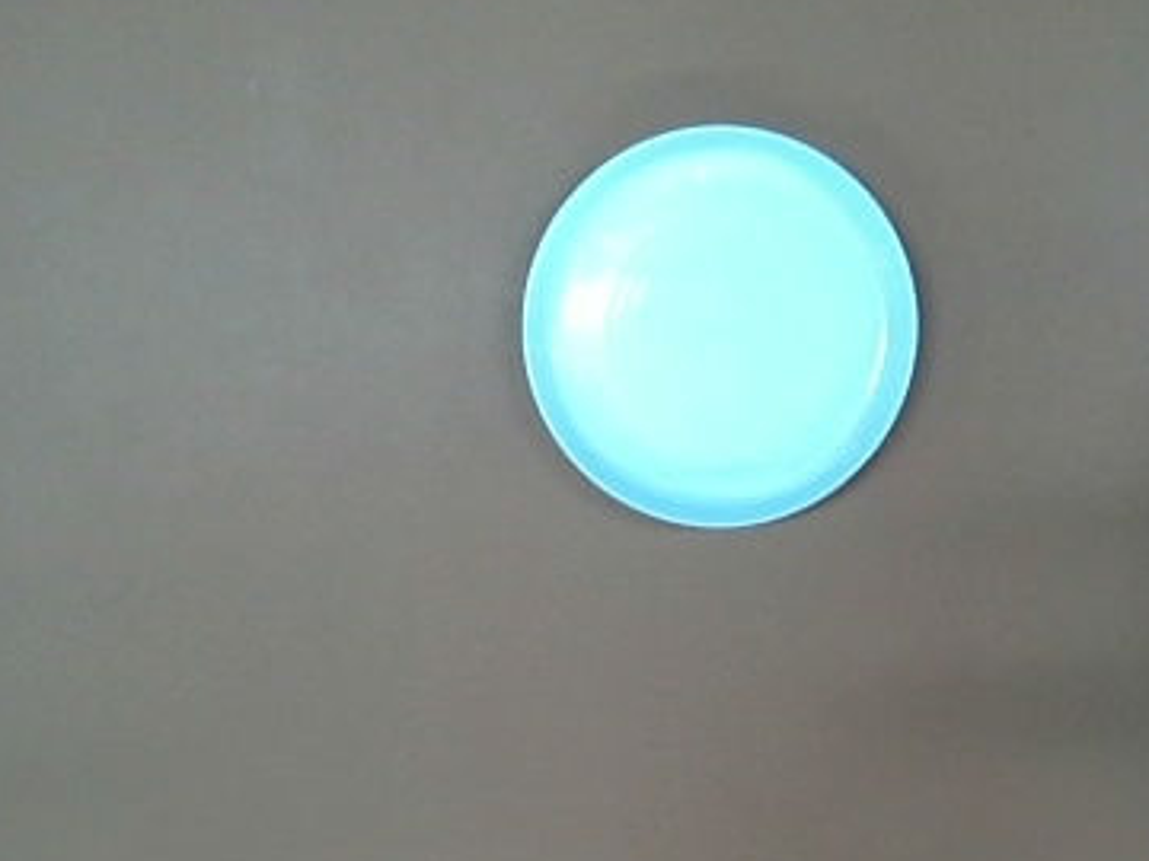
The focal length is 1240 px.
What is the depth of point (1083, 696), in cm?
61.9
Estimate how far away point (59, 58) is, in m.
0.587
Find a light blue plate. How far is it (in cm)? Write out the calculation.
Location: (722, 304)
Endpoints: (721, 129), (721, 527)
Apparent size = 527 - 129 = 398 px
Real size: about 18.5 cm
Distance from the camera = focal length * real size / apparent size = 1240 * 18.5 / 398 = 57.6 cm
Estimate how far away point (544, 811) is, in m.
0.643
